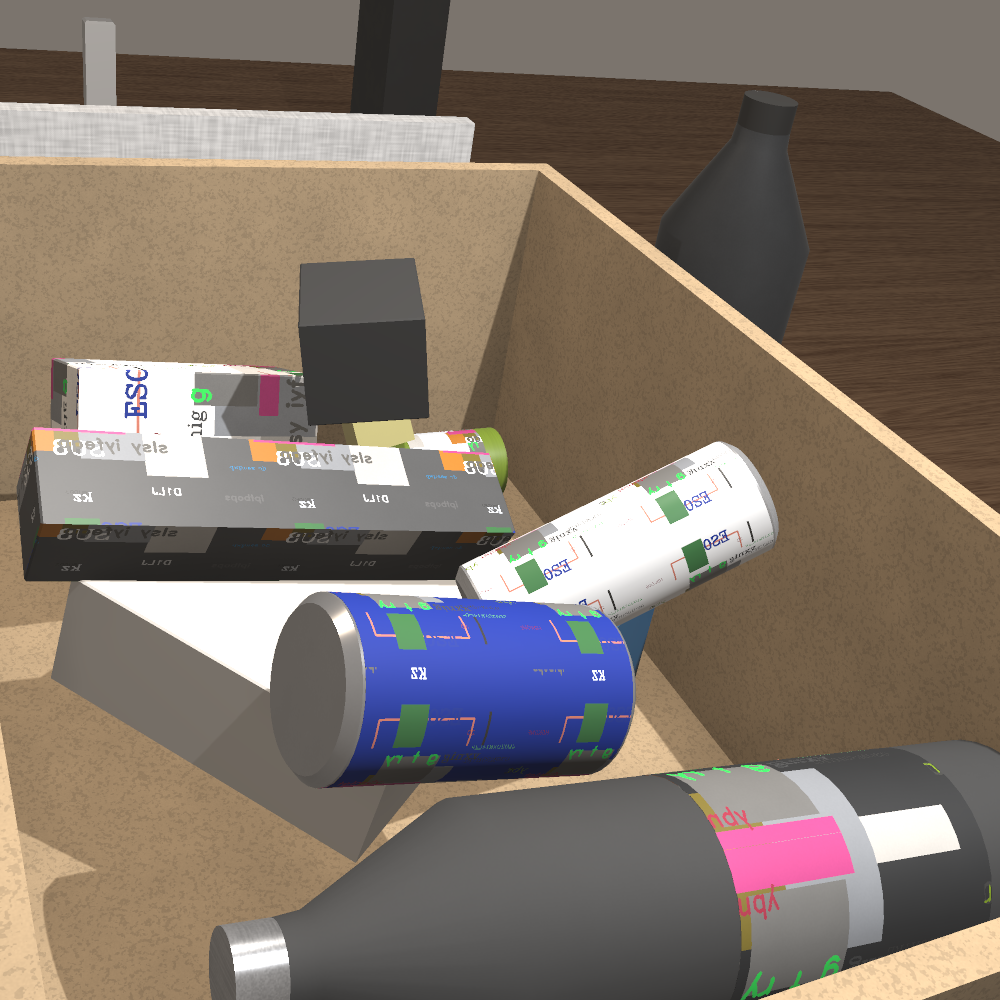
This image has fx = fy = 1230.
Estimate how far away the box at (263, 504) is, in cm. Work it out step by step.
Physical span ≈ 20.8 cm
Edges: (18, 504), (505, 504)
Apparent span = 505 - 18 = 487 px
Depth = focal length · physical span / apparent span = 1230 · 20.8 / 487 = 52.5 cm
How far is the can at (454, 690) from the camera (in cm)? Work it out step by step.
Physical span ≈ 13.3 cm
Edges: (270, 690), (635, 690)
Apparent span = 635 - 270 = 365 px
Depth = focal length · physical span / apparent span = 1230 · 13.3 / 365 = 44.8 cm
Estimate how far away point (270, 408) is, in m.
0.65
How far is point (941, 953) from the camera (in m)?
0.31
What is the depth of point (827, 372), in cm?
324.2
